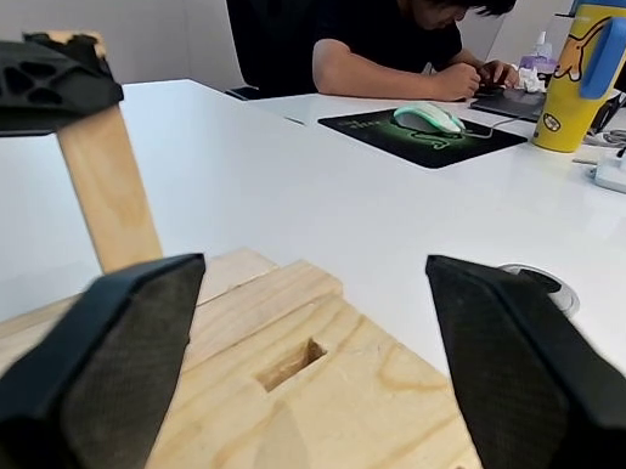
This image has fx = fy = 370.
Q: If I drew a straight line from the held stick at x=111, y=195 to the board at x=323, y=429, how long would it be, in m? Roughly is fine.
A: ~0.13 m
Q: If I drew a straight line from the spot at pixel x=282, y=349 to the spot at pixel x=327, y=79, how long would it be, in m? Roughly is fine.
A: ~0.72 m
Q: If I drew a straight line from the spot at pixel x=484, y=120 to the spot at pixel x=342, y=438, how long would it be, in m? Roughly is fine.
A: ~0.72 m
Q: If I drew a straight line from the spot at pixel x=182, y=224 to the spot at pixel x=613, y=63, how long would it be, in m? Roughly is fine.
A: ~0.55 m
